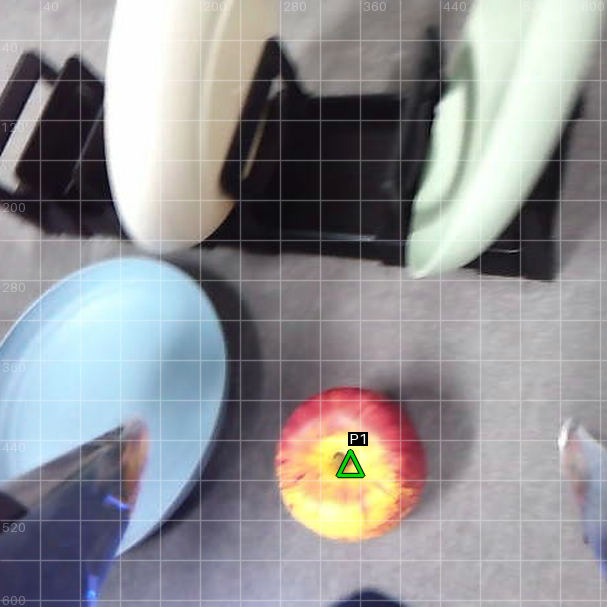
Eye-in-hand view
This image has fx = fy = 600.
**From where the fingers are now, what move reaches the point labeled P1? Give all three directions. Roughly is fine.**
0 cm left, 8 cm down, 11 cm forward

